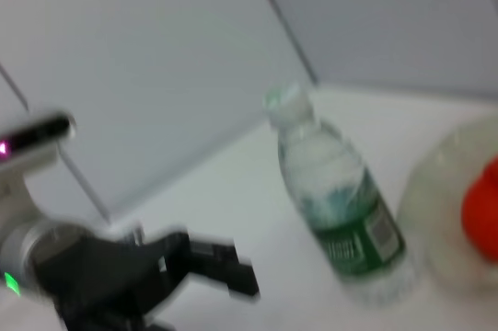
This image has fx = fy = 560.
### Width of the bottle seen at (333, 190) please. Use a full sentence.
Measured across, the bottle seen at (333, 190) comes to 5.7 centimeters.

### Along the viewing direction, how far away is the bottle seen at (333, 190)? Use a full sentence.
The distance from the camera to the bottle seen at (333, 190) is 38.4 centimeters.

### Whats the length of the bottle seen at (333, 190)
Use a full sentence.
Physically, the bottle seen at (333, 190) is about 17.7 centimeters in length.

